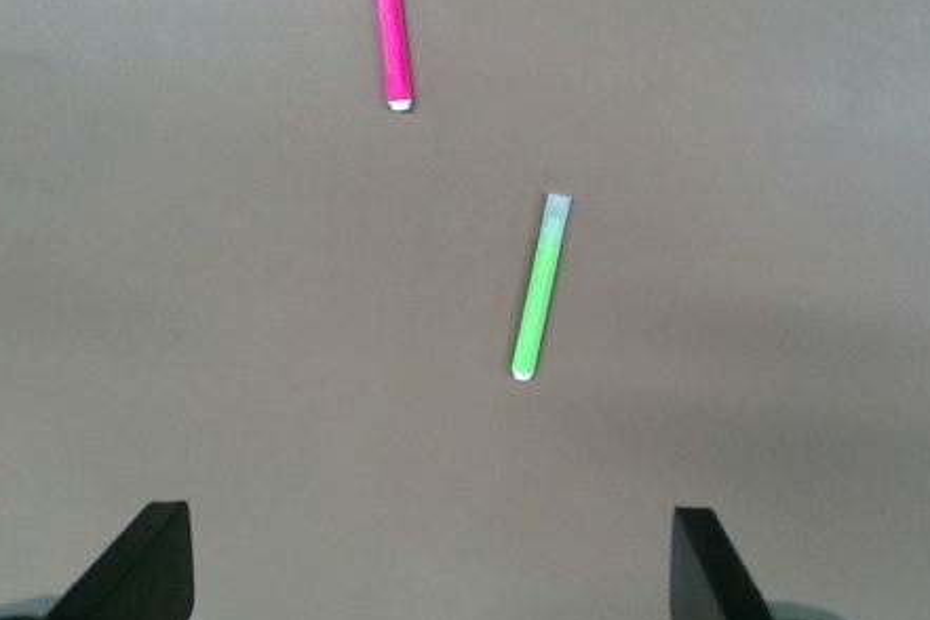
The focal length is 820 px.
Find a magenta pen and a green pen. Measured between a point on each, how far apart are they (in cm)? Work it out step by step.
Magenta pen: pixel (391, 9), depth ≈ 53.0 cm
Green pen: pixel (543, 287), depth ≈ 55.9 cm
Difference in the image plane ≈ 20.8 cm
Depth difference = 55.9 − 53.0 = 2.9 cm
Distance = √(difference in the image plane² + depth difference²) = √(20.8² + 2.9²) = 21.0 cm
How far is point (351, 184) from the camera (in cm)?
55.6
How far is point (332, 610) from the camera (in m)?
0.611
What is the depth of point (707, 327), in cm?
57.1
